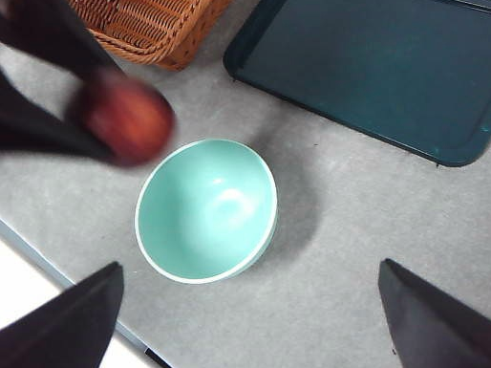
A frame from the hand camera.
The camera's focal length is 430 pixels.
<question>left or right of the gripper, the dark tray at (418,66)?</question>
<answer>I'm going with right.</answer>
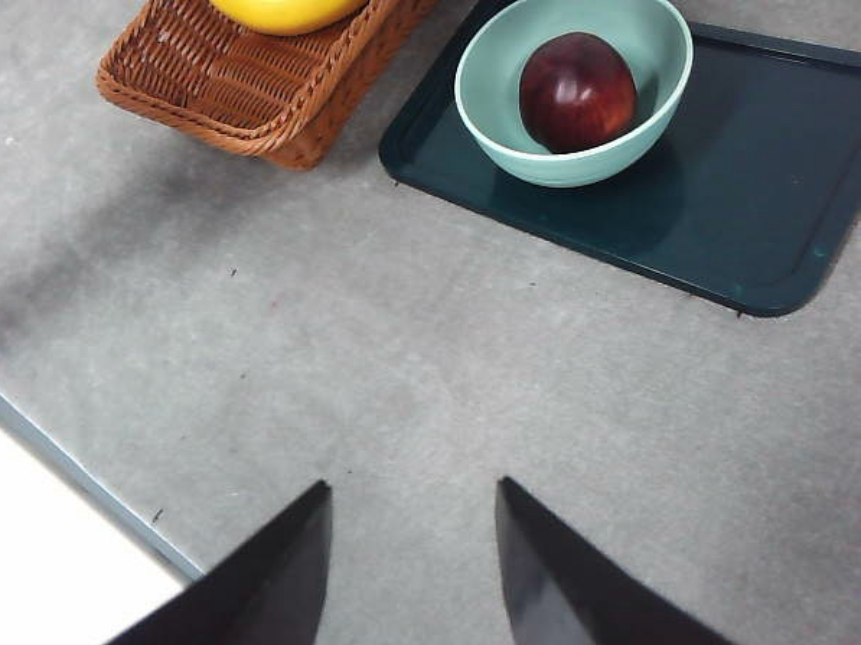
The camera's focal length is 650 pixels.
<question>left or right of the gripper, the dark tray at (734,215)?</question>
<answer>I'm going with right.</answer>
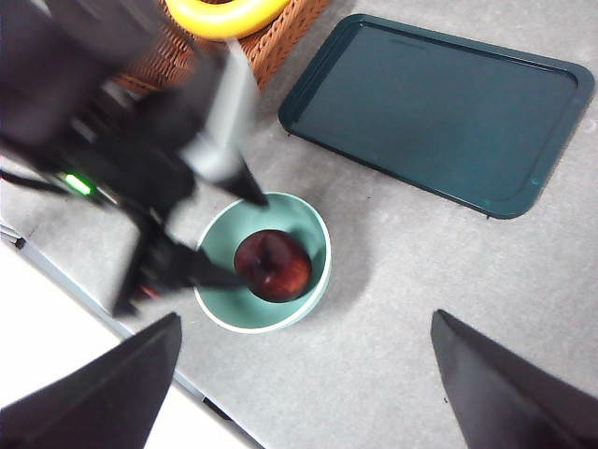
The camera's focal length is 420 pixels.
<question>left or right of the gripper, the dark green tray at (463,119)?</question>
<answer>I'm going with right.</answer>
